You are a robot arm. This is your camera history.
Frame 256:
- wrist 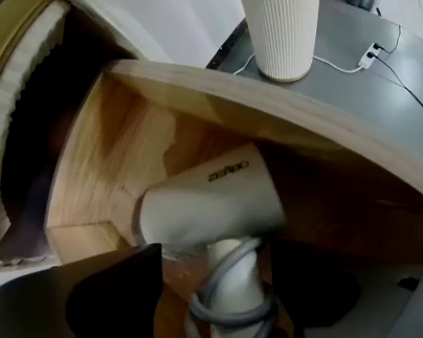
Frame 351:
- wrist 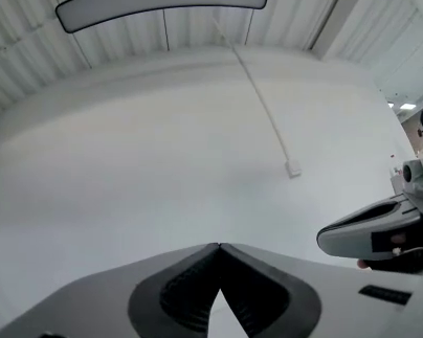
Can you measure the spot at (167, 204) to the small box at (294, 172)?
65.1 centimeters
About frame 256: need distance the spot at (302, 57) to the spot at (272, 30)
15.4 centimeters
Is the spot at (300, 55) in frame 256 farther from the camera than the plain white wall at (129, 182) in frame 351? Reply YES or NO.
NO
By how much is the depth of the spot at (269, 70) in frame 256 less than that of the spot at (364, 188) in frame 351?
23.2 centimeters
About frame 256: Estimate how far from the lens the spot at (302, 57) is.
44.1 centimeters
